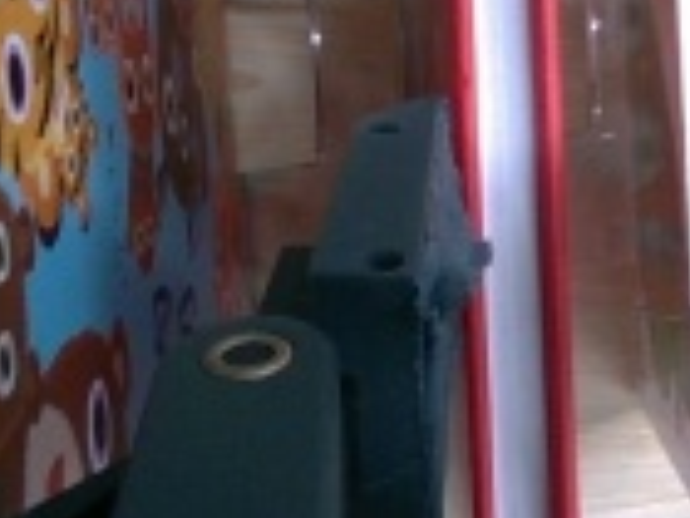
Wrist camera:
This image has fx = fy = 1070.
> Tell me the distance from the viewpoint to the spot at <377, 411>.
Around 8.5 cm.
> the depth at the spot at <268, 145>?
The depth is 33.6 cm.
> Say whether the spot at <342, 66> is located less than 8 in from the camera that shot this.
no
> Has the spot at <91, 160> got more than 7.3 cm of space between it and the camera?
yes
